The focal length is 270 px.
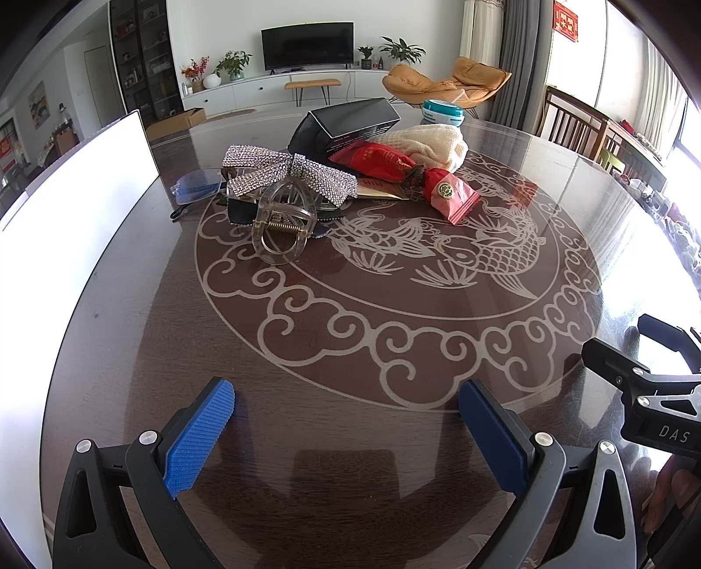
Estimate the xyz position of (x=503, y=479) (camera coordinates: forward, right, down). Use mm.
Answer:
(61, 51, 56)

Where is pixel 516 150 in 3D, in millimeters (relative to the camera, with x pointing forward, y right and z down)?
(323, 285, -254)

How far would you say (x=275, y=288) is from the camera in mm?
152

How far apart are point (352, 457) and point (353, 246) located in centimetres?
12.4

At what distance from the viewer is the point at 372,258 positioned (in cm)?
16.6

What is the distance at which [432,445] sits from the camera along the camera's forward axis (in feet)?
0.334

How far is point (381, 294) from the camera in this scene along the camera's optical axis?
0.490 ft

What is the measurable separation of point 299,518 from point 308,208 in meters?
0.158

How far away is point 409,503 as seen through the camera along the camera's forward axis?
0.087 meters

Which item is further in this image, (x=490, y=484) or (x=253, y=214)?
(x=253, y=214)

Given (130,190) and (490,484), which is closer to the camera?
(490,484)

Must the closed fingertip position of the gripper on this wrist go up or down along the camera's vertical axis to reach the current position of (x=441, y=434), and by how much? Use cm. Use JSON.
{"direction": "down", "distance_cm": 2.3}

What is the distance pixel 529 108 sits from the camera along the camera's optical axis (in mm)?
1466

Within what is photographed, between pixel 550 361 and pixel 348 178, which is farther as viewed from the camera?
pixel 348 178

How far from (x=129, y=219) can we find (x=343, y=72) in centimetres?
266.5

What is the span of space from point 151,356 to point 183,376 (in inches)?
1.13

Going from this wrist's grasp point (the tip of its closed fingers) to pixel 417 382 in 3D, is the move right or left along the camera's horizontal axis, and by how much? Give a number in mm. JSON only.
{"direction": "right", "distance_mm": 35}

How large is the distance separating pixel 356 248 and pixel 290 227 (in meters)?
0.045

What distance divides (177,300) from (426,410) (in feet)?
0.511

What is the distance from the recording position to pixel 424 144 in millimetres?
195

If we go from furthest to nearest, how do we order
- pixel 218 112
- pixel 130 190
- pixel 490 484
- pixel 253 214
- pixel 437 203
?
pixel 218 112 > pixel 130 190 > pixel 437 203 > pixel 253 214 > pixel 490 484

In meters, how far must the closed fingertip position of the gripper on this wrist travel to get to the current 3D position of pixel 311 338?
0.024

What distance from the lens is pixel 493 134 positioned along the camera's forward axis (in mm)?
360

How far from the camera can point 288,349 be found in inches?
5.12

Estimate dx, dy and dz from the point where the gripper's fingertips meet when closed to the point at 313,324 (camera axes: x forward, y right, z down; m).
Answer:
(0.008, -0.015, -0.024)

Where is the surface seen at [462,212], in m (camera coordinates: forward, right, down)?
(0.188, 0.094, -0.072)

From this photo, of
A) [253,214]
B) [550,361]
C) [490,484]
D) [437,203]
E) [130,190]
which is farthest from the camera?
[130,190]
